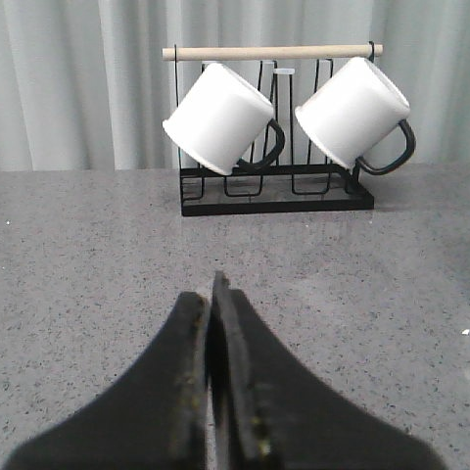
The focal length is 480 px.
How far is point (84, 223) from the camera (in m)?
0.55
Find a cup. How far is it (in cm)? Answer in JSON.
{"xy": [223, 113], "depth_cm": 47.8}
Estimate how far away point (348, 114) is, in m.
0.50
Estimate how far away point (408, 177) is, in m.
0.68
